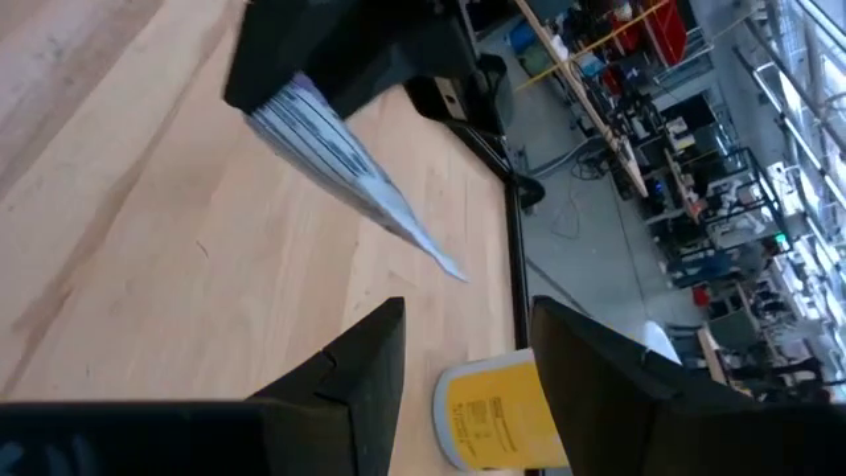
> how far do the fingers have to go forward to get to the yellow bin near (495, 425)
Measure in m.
0.201 m.
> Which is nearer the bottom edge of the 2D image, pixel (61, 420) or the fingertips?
Pixel (61, 420) is nearer the bottom of the 2D image than the fingertips.
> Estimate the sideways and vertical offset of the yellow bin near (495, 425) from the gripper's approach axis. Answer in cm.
The sideways and vertical offset from the gripper's axis to the yellow bin near (495, 425) is 5.1 cm to the right and 23.0 cm down.
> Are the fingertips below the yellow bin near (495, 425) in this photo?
No.
